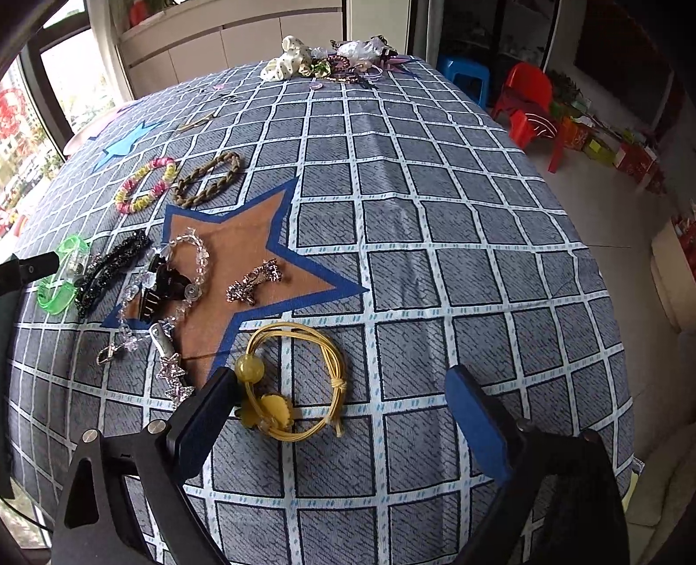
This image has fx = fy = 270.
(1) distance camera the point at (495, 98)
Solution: 110.8 centimeters
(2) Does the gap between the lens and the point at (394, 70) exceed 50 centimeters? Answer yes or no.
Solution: No
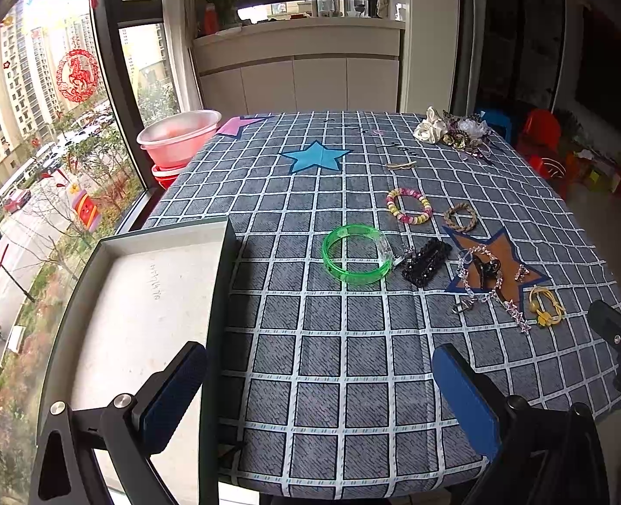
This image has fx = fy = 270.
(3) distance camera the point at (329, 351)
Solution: 21.4 centimeters
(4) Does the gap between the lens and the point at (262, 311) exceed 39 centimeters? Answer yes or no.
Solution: No
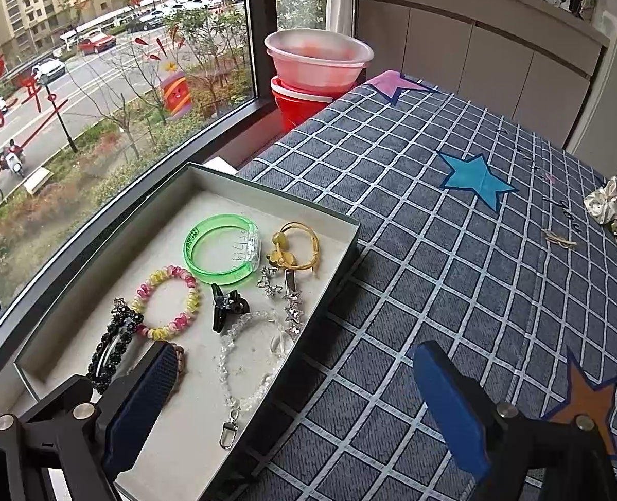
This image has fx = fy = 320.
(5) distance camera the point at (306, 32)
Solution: 106.7 centimeters
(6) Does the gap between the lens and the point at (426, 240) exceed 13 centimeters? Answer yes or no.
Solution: Yes
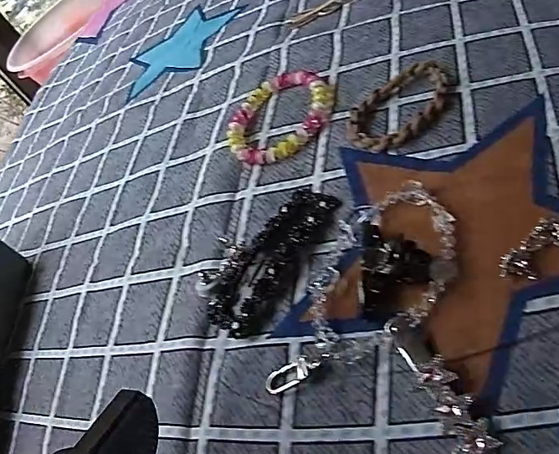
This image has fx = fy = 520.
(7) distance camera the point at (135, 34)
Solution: 52.5 centimeters
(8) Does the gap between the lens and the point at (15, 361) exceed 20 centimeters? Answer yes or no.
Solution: Yes
